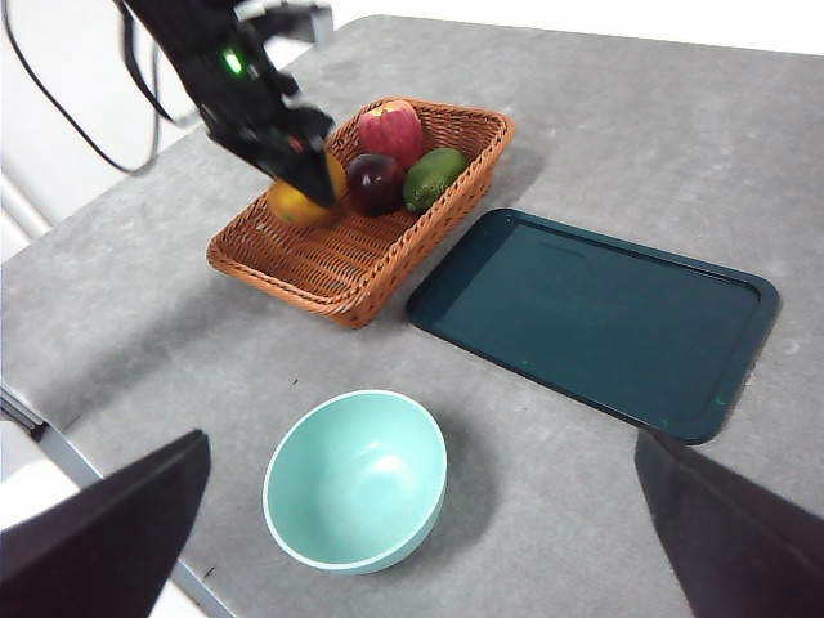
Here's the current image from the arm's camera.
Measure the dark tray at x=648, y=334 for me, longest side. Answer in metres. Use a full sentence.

The estimate for the length of the dark tray at x=648, y=334 is 0.265m.

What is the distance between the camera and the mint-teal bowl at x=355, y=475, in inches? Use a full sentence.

In this image, the depth of the mint-teal bowl at x=355, y=475 is roughly 16.4in.

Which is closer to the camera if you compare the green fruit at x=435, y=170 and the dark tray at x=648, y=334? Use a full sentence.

Of the dark tray at x=648, y=334 and the green fruit at x=435, y=170, the one nearer the lens is the dark tray.

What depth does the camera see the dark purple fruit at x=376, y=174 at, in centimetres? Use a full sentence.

The dark purple fruit at x=376, y=174 appears at a camera distance of 56.7cm.

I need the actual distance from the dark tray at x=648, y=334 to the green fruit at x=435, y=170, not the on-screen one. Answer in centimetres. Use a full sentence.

A straight line from the dark tray at x=648, y=334 to the green fruit at x=435, y=170 would be 24.7cm long.

